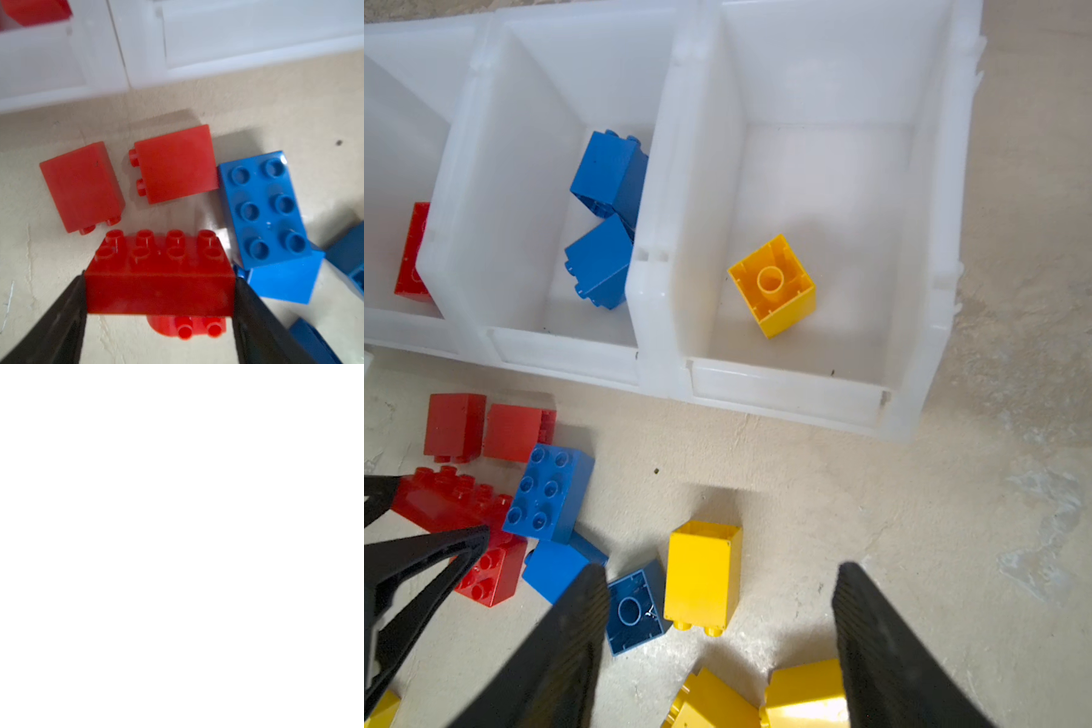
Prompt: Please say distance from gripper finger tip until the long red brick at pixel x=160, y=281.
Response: 1.2 centimetres

